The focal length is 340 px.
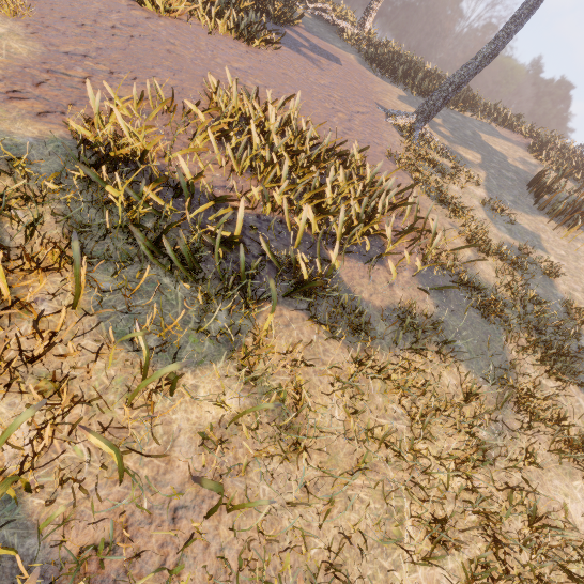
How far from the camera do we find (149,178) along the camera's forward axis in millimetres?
5466

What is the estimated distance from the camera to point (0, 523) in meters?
2.28

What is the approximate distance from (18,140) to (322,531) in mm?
6496

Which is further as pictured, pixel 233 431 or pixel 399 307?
pixel 399 307

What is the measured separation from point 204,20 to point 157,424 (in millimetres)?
14592

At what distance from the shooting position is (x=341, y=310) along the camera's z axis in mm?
5599

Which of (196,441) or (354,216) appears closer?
(196,441)

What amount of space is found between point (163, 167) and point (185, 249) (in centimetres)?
260

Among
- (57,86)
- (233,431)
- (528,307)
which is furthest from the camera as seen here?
(528,307)

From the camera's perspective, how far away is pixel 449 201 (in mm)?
11006

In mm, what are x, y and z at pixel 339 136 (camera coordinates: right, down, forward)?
(1483, -4935, 11223)

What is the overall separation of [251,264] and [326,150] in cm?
555

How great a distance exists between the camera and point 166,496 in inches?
108

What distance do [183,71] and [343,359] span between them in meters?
8.70

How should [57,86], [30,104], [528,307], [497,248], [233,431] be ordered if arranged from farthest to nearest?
[497,248] > [528,307] > [57,86] > [30,104] > [233,431]

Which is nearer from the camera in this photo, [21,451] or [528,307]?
[21,451]

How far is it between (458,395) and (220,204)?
4978 mm

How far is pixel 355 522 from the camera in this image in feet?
11.4

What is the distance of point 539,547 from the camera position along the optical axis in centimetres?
406

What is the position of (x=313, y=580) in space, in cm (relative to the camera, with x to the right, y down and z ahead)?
(19, 257, 296)

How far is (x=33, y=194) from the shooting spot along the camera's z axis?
4217mm

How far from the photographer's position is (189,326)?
4010mm

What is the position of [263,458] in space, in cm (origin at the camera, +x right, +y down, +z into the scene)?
(-30, 173, 348)
